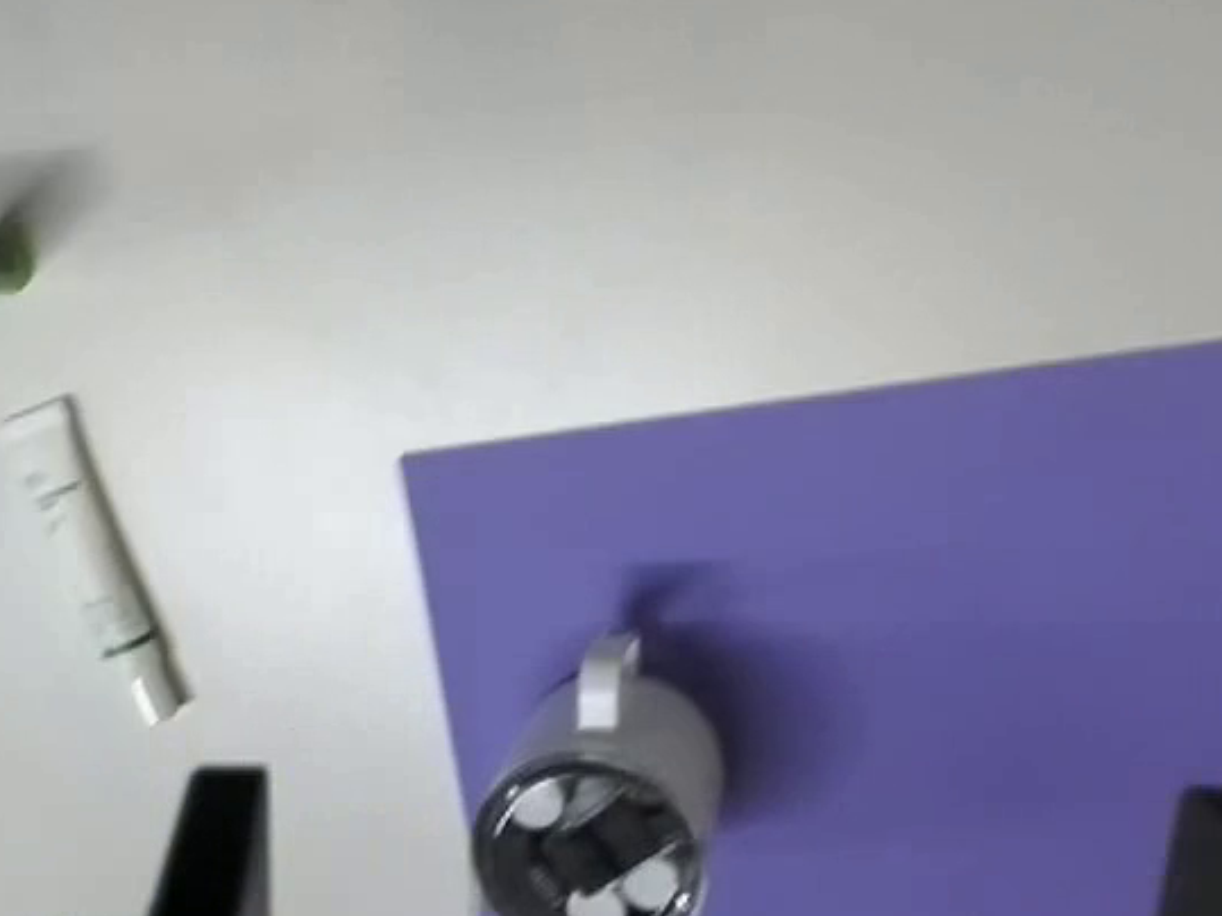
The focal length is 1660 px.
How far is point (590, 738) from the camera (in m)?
0.587
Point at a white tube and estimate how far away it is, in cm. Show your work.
Pixel: (46, 454)
Opposite edges: (29, 408), (154, 724)
Size in pixels = sqrt((154 - 29)**2 + (724 - 408)**2) = 340 px
Physical size ~ 14.4 cm
Depth = focal length * physical size / size in pixels = 1660 * 14.4 / 340 = 70.3 cm
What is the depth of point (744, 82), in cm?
60.1
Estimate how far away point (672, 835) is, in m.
0.588
